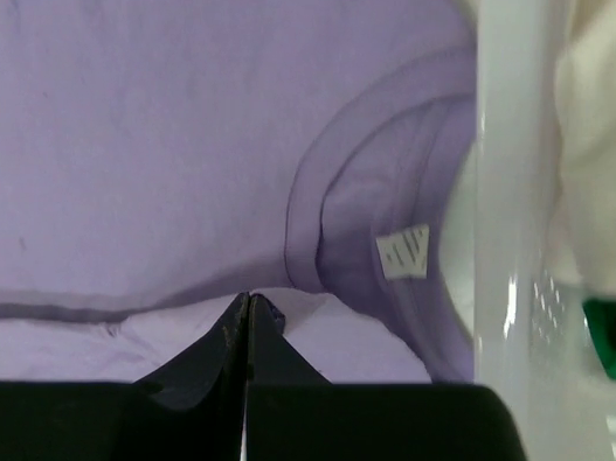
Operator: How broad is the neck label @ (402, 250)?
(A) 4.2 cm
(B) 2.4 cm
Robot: B
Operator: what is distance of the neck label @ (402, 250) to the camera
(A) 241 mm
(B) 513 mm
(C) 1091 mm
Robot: A
